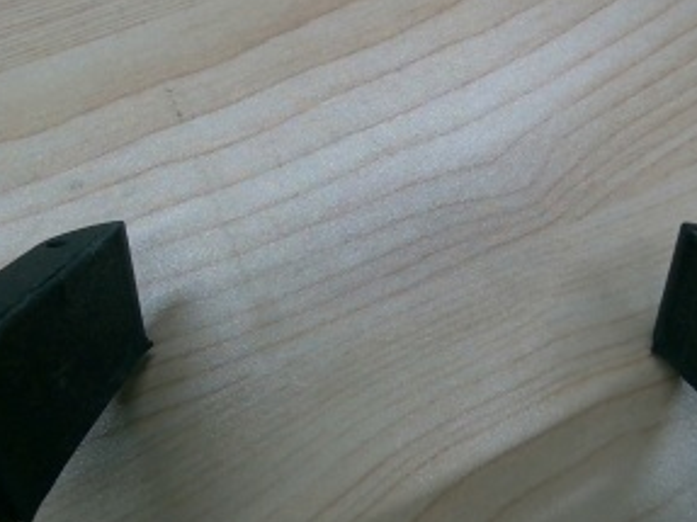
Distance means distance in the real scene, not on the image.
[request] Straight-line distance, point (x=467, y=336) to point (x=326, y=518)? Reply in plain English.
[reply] It comes to 2 inches.
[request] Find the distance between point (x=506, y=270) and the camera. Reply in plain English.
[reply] Close to 5 inches.
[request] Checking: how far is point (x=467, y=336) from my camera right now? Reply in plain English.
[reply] It's about 5 inches away.
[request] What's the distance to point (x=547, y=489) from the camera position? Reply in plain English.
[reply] About 5 inches.
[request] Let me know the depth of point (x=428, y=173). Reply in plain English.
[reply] That's 5 inches.
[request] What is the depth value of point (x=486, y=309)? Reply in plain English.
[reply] Maybe 5 inches.
